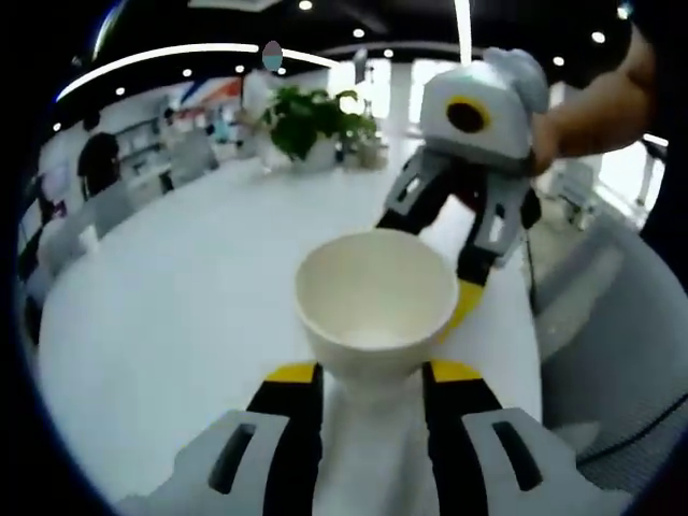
Input: For my depth test, please say which of point (386, 428) and point (214, 333) is the farther object.
Output: Point (214, 333)
Input: What's farther from the viewpoint: point (391, 303) or point (186, 305)?
Output: Point (186, 305)
Input: Figure out whether point (352, 138) or point (469, 292) is nearer the camera.
Output: Point (469, 292)
Input: Can you estimate how far point (208, 330) is from point (391, 303)? Answer in centimetres.
Output: 20.8 cm
Input: Find the depth of point (208, 330). Answer in centimetres.
Output: 20.2 cm
Input: How far is point (352, 138) from point (186, 305)? Answer in centimetres.
Output: 67.4 cm
